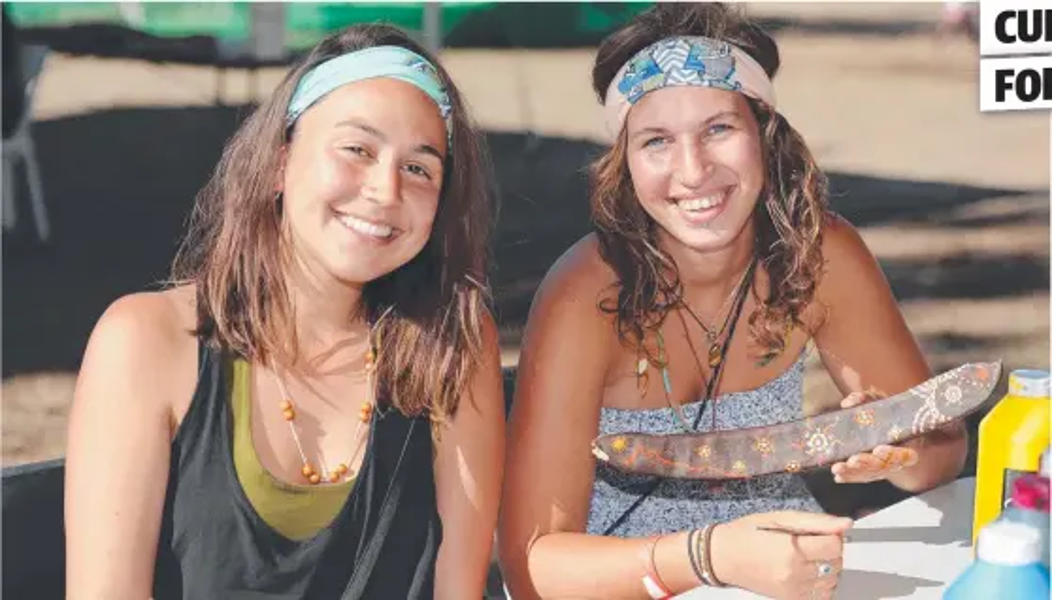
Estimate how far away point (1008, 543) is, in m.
2.068
